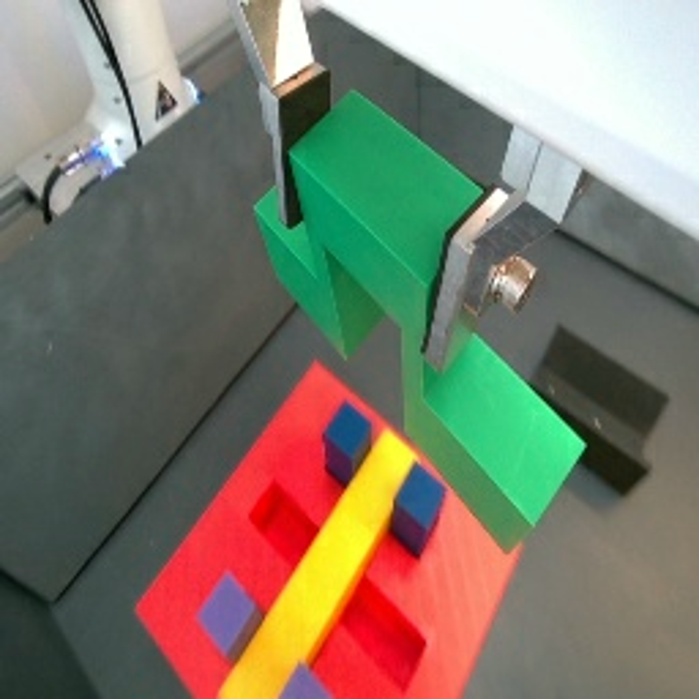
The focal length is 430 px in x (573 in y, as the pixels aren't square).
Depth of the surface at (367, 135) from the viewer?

The camera sees the surface at (367, 135) at a depth of 6.0 inches.

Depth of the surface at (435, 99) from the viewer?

The camera sees the surface at (435, 99) at a depth of 25.8 inches.

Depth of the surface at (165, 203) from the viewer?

The camera sees the surface at (165, 203) at a depth of 17.7 inches.

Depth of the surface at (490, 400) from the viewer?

The camera sees the surface at (490, 400) at a depth of 6.8 inches.

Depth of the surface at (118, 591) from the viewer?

The camera sees the surface at (118, 591) at a depth of 15.9 inches.

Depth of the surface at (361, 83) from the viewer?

The camera sees the surface at (361, 83) at a depth of 23.5 inches.

